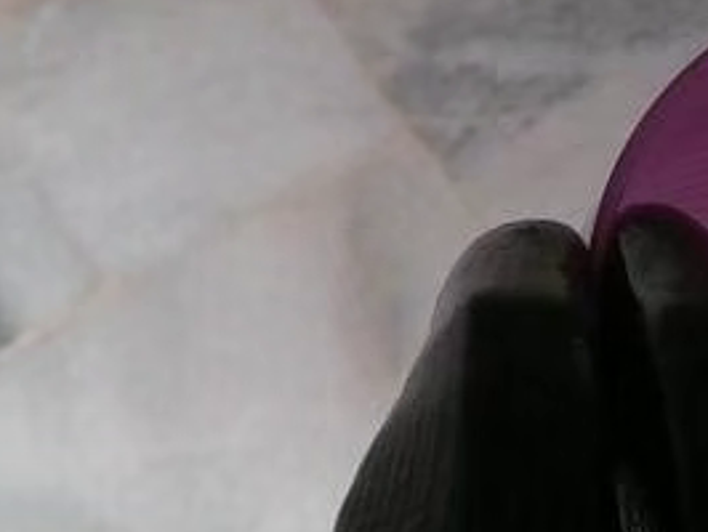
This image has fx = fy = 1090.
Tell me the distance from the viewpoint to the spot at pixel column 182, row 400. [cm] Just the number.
74.2

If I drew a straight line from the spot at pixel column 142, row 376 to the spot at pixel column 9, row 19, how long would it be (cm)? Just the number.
27.4

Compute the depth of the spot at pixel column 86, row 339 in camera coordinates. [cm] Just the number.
76.3

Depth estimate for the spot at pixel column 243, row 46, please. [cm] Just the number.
73.4

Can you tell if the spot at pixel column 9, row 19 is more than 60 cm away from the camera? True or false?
true

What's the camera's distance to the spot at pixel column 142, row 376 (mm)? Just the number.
750

